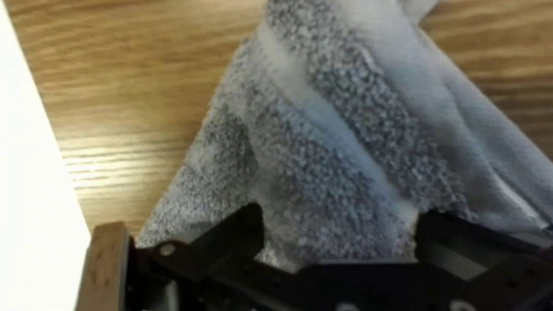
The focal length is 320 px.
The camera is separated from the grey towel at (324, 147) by 120 millimetres.
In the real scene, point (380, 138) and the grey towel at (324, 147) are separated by 21 millimetres, point to point.
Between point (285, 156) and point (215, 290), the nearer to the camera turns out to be point (215, 290).
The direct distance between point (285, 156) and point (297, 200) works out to 20 millimetres.
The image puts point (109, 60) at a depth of 132 millimetres.
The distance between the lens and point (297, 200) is 130 millimetres.
